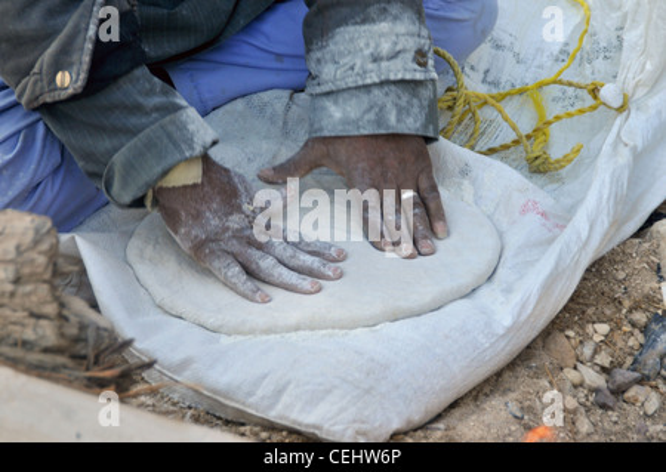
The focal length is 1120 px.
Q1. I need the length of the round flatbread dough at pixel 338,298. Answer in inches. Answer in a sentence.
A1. Measured along its longest side, the round flatbread dough at pixel 338,298 is about 14.2 in.

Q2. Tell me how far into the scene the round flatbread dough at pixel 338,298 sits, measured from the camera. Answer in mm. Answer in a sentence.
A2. From where the picture was taken, the round flatbread dough at pixel 338,298 is about 1126 mm away.

